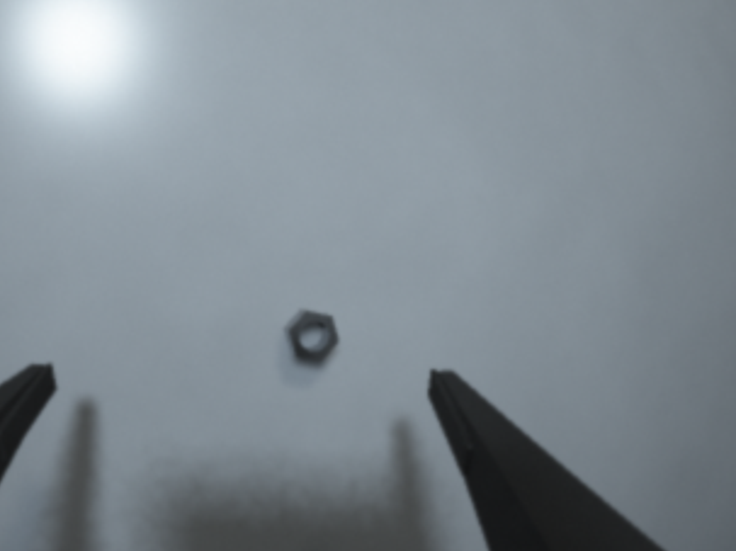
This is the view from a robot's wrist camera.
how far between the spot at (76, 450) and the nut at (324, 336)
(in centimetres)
7.7 centimeters
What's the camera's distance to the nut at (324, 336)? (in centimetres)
15.5 centimeters
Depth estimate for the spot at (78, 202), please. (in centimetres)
13.2 centimeters
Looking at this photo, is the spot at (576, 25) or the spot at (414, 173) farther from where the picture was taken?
The spot at (576, 25)
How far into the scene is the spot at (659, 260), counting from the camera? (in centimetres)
21.0 centimeters
